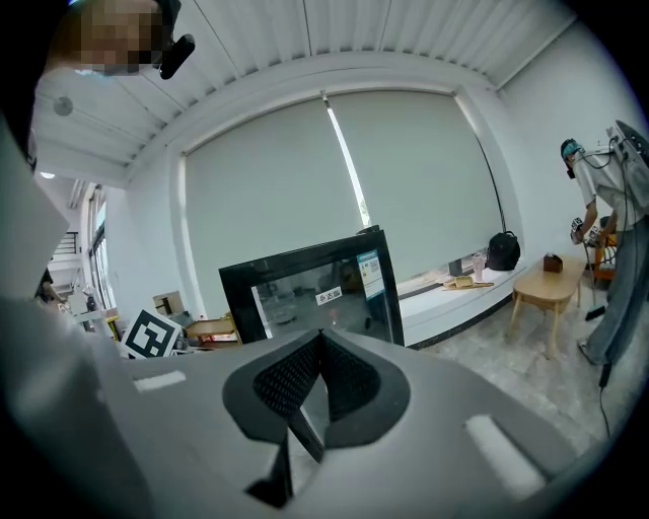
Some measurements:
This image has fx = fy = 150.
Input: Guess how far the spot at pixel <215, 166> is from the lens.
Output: 1.320 metres
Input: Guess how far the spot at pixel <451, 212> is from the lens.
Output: 1.215 metres
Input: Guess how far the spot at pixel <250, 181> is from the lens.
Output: 1.300 metres
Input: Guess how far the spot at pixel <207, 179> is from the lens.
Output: 1.333 metres
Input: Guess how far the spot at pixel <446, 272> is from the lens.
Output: 1.455 metres
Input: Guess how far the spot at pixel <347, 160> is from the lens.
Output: 1.241 metres
